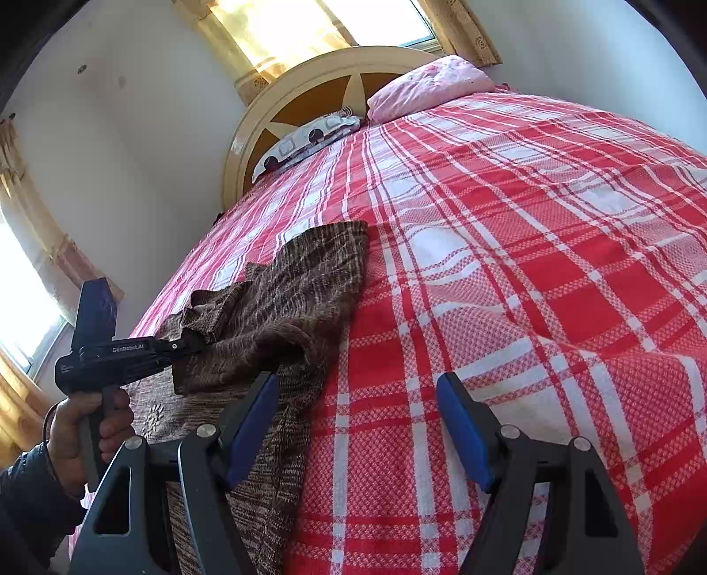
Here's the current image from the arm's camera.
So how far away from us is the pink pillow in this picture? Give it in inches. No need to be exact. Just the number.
32

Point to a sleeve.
x=283, y=310

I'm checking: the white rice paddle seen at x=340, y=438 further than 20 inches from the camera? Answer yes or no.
Not in view.

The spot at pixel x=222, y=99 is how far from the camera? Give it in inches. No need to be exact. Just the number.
49

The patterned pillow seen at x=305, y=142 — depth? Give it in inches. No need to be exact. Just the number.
45

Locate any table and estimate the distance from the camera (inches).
Not in this picture.

